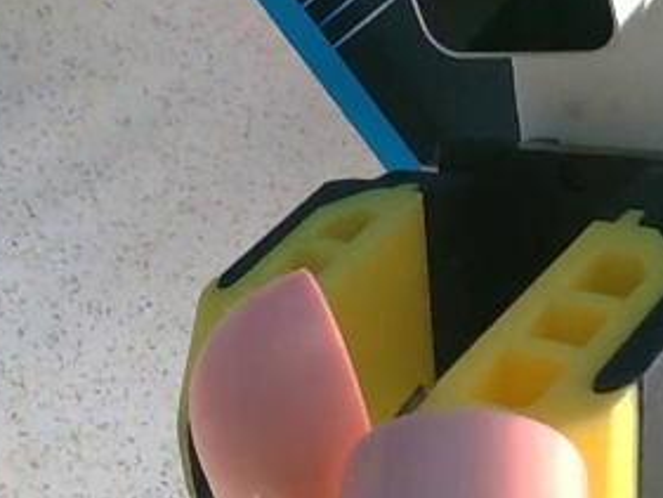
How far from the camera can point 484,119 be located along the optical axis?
2.314ft

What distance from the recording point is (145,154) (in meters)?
0.490

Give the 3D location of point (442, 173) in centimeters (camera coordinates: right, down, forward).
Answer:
(2.2, -1.4, 17.7)

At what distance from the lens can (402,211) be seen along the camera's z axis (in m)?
0.160

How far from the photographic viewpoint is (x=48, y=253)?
411 mm

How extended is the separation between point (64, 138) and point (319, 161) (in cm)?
19.6

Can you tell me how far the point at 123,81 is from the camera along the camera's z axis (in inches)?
19.98

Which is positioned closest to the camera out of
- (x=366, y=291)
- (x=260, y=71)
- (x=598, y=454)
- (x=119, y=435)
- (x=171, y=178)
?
(x=598, y=454)

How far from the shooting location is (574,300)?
0.400 ft

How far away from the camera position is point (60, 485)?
0.355m

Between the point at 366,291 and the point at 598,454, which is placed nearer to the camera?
the point at 598,454

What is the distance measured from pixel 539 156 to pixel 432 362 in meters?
0.043

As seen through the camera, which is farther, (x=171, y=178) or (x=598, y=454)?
(x=171, y=178)

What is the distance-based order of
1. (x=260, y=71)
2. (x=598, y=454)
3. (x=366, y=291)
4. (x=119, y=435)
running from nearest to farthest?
(x=598, y=454) → (x=366, y=291) → (x=119, y=435) → (x=260, y=71)

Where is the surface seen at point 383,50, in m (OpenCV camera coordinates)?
(0.041, -0.148, 0.712)

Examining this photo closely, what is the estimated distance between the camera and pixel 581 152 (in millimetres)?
163

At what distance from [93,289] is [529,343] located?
327 mm

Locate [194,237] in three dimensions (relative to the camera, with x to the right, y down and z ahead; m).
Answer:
(-0.068, -0.005, 0.485)

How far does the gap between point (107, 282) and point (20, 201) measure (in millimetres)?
49

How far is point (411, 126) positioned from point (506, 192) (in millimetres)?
560

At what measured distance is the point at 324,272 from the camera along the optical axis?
151 millimetres

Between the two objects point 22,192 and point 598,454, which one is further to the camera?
point 22,192

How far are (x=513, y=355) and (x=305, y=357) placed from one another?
34 mm
